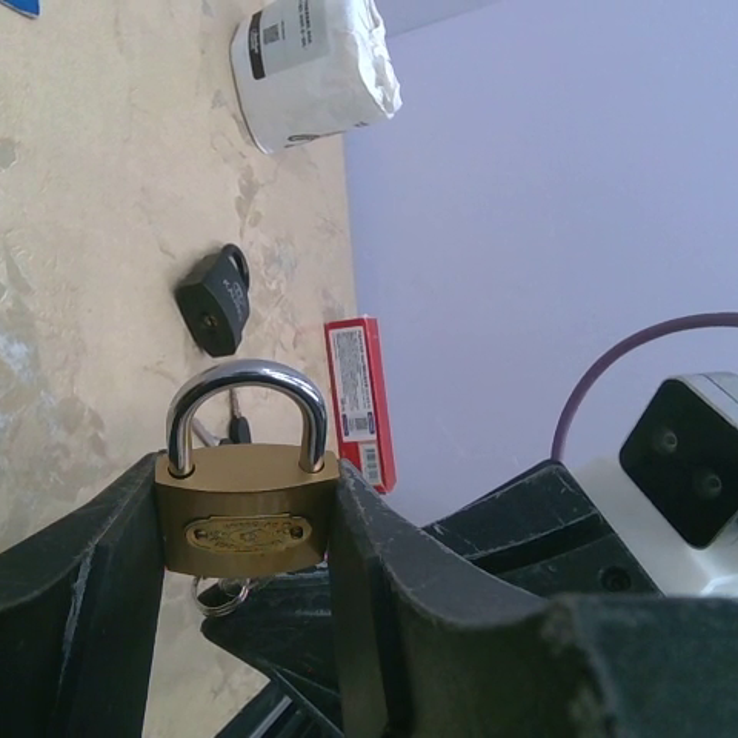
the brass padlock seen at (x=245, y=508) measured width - 3.8 centimetres
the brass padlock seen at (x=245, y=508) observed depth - 11.7 centimetres
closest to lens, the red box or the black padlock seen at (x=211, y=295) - the black padlock
